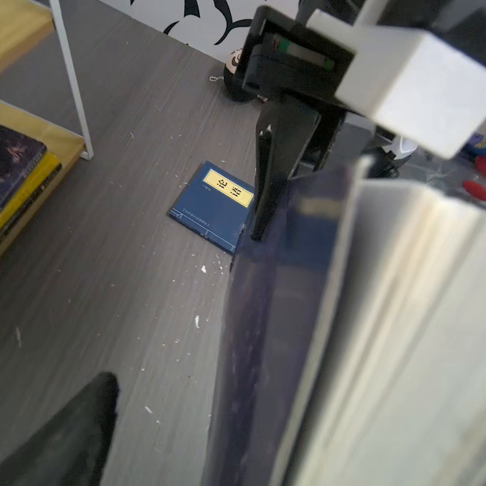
**How far left/right must the TCP travel to sit in line with the navy book located at (212, 206) in mm?**
left: 29 mm

**What's the distance to the navy book located at (212, 206) from the camera position in mm?**
approx. 466 mm

